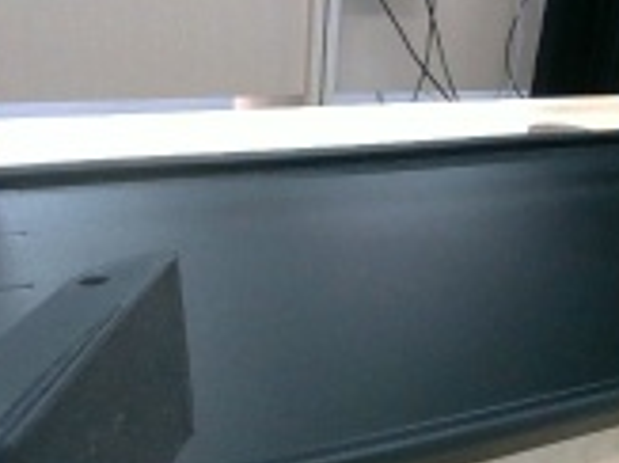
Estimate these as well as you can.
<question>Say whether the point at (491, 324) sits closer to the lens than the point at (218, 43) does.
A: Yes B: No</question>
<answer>A: Yes</answer>
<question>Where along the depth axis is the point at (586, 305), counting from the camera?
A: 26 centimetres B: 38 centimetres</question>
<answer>A: 26 centimetres</answer>
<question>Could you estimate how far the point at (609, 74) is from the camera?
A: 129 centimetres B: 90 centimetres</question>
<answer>A: 129 centimetres</answer>
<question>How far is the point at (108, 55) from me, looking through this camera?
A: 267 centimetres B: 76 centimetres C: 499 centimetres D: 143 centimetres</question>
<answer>D: 143 centimetres</answer>
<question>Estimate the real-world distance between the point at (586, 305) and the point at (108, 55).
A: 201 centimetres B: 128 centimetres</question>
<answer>B: 128 centimetres</answer>
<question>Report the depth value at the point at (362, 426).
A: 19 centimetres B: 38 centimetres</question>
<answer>A: 19 centimetres</answer>
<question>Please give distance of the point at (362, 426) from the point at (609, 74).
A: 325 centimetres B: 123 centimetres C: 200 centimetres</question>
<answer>B: 123 centimetres</answer>
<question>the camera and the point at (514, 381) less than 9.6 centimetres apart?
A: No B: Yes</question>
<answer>A: No</answer>
